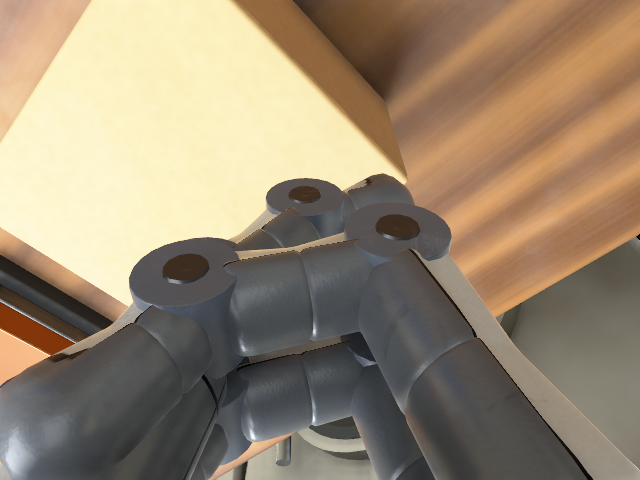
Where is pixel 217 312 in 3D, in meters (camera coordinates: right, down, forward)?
(-0.014, 0.010, 0.064)

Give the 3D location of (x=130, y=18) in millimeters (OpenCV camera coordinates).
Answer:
(-66, -77, 159)

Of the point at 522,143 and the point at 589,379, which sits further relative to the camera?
the point at 589,379

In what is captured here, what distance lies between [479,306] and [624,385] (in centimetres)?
50.7

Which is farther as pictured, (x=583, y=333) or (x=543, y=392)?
(x=583, y=333)

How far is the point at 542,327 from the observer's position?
0.570m

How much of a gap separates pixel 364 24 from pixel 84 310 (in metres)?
0.305

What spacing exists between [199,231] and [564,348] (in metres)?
0.486

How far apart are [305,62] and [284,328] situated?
139 mm

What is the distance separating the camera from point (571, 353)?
1.711ft

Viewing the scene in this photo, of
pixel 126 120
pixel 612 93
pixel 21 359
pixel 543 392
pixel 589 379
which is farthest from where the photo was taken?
pixel 589 379

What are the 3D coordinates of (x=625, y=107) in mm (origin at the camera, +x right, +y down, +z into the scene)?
(184, -80, 276)

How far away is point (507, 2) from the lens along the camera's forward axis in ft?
0.805

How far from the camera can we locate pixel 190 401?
2.54 inches

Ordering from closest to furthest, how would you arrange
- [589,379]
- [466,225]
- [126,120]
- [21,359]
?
1. [126,120]
2. [466,225]
3. [21,359]
4. [589,379]

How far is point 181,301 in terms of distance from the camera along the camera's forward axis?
6.1cm

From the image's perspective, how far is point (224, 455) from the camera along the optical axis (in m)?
0.078

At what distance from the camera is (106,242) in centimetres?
21.3

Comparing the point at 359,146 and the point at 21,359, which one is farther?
the point at 21,359

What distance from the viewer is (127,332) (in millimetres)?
57

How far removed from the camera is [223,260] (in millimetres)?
69

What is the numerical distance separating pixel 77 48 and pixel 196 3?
0.048 m

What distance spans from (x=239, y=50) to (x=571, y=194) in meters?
0.250
